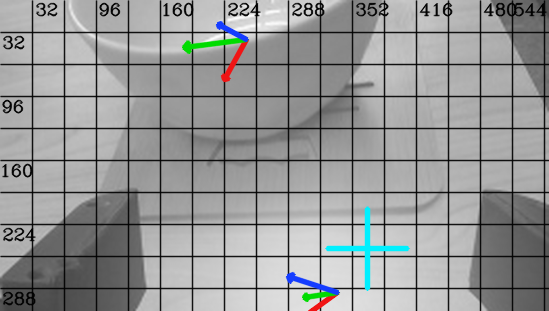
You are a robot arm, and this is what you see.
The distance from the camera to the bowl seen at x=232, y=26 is 23.6 cm.
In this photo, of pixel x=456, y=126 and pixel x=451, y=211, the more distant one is pixel x=456, y=126.
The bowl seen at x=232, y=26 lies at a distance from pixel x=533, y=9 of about 132.5 cm.
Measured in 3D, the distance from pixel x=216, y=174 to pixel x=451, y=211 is 9.3 cm.
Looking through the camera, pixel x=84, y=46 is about 28.6 cm away.
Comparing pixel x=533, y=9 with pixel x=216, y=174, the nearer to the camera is pixel x=216, y=174.
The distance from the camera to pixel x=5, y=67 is 28.8 cm.
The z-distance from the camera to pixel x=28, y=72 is 28.0 cm.
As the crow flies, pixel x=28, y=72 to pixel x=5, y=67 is 2.1 cm.
